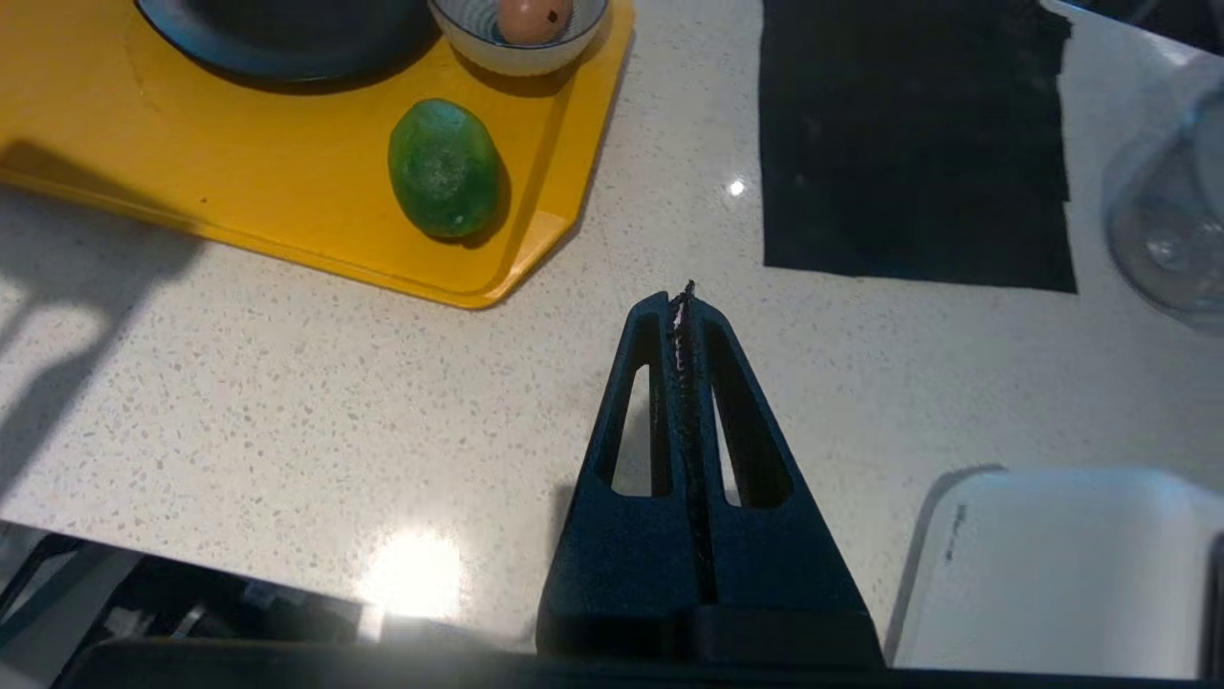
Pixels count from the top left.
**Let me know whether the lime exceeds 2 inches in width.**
Yep

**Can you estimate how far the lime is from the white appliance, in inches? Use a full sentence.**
The distance separating the white appliance and the lime is roughly 14 inches.

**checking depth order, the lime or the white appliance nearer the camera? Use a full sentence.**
Checking the lime against the white appliance, the one with less depth is the white appliance.

